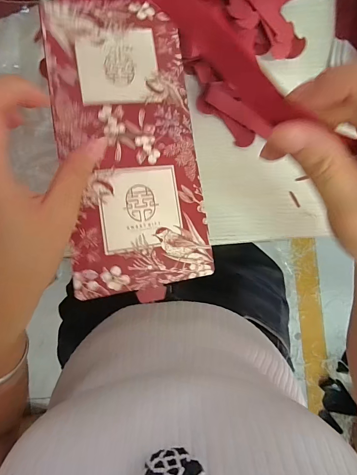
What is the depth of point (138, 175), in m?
0.213
